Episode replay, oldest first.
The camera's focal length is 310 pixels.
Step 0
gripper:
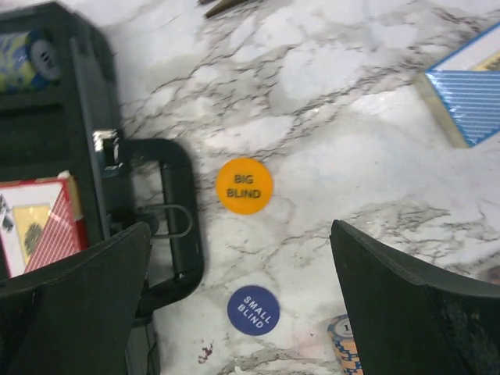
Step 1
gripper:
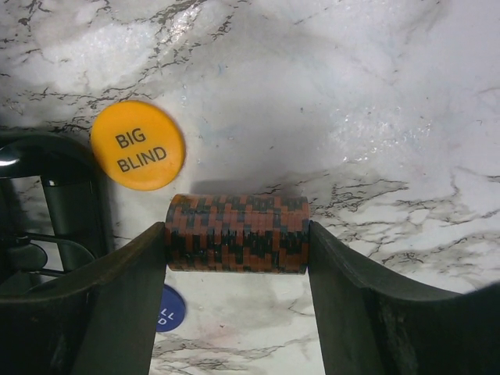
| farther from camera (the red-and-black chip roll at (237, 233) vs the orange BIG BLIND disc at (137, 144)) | The orange BIG BLIND disc |
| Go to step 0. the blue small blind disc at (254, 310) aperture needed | 4.8 cm |
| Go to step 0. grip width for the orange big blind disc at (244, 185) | 5.0 cm |
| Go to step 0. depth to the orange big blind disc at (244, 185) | 26.1 cm |
